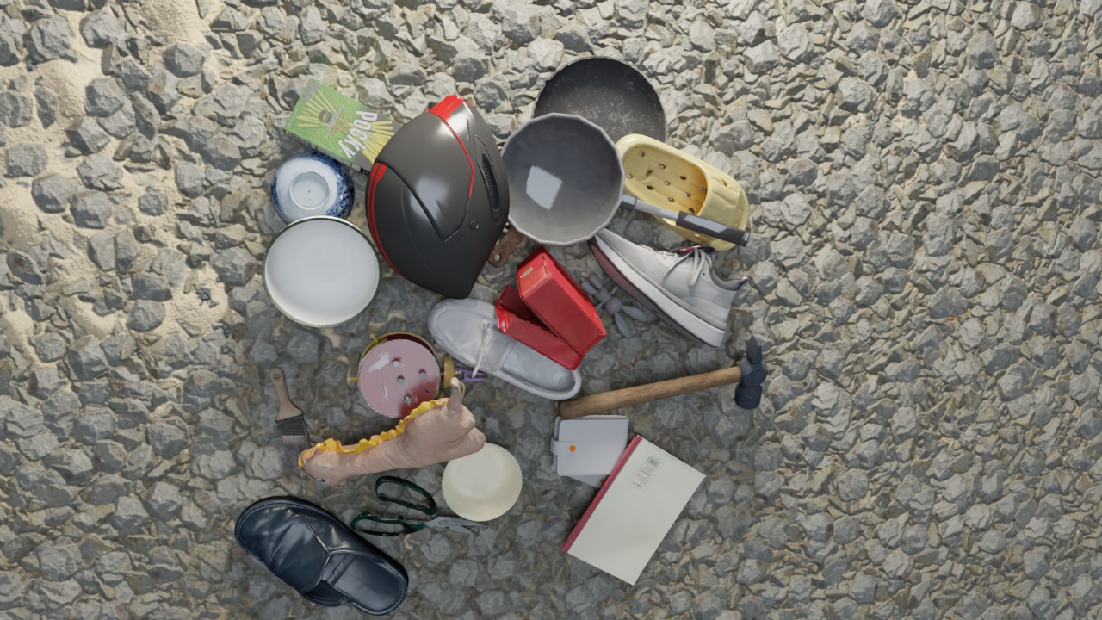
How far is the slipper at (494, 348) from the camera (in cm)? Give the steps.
Edge pixels: (439, 301), (565, 399)
True size across the line of sight ≈ 23.0 cm
Size in pixels = √((565 - 439)² + (399 - 301)²) = 160 px
Focal length ≈ 790 px
Distance from the camera = focal length · true size / size in pixels = 790 · 23.0 / 160 = 113.6 cm
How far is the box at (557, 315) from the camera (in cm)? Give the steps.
Edge pixels: (518, 266), (600, 341)
True size across the line of sight ≈ 15.4 cm
Size in pixels = √((600 - 518)² + (341 - 266)²) = 111 px
Distance from the camera = focal length · true size / size in pixels = 790 · 15.4 / 111 = 109.6 cm
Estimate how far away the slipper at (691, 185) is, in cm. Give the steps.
Edge pixels: (616, 146), (748, 225)
True size across the line of sight ≈ 22.2 cm
Size in pixels = √((748 - 616)² + (225 - 146)²) = 154 px
Distance from the camera = focal length · true size / size in pixels = 790 · 22.2 / 154 = 113.9 cm
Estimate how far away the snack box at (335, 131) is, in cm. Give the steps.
Edge pixels: (295, 103), (381, 149)
True size across the line of sight ≈ 13.3 cm
Size in pixels = √((381 - 295)² + (149 - 103)²) = 98 px
Distance from the camera = focal length · true size / size in pixels = 790 · 13.3 / 98 = 107.2 cm
